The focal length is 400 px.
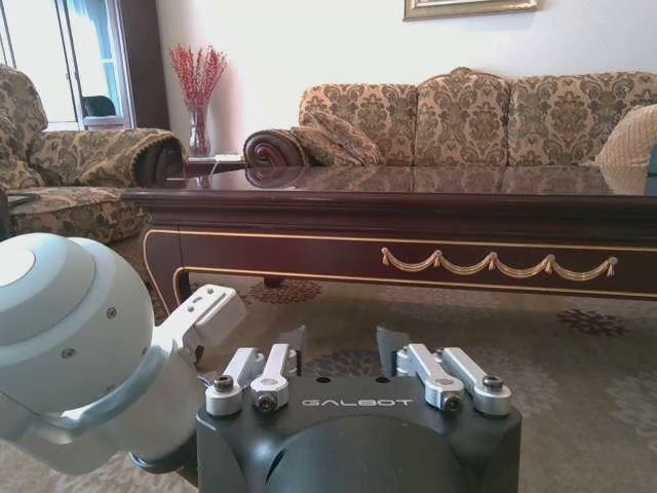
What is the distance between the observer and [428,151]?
2.419 meters

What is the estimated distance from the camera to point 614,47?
7.684 feet

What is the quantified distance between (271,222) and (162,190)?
0.885ft

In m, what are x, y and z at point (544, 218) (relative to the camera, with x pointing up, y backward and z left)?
(0.060, -0.768, -0.424)

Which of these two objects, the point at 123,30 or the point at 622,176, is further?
the point at 123,30

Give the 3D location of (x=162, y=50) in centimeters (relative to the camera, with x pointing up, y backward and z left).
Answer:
(149.3, -299.1, 121.1)

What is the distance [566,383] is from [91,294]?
115.1 centimetres

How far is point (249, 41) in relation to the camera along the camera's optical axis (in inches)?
111.26

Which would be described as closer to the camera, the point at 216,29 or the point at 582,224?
the point at 582,224

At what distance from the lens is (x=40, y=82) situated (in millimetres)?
2865

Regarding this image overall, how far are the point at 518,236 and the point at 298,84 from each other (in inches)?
94.33

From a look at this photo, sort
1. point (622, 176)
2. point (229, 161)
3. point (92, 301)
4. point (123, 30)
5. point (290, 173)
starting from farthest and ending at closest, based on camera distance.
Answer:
point (123, 30), point (229, 161), point (290, 173), point (622, 176), point (92, 301)

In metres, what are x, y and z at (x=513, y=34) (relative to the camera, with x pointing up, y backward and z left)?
(1.325, -2.449, -1.168)

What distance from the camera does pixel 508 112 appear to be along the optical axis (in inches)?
91.26

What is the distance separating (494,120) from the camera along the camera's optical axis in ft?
7.642

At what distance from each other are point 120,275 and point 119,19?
3.058 meters

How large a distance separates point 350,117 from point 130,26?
1.618 m

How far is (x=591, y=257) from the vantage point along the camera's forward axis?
2.546 feet

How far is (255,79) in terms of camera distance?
9.466 feet

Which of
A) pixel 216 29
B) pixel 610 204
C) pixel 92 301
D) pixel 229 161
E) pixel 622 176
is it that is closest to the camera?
pixel 92 301

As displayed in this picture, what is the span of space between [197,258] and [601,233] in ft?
2.855

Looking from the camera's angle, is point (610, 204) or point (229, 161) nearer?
point (610, 204)

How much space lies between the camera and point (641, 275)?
0.766m
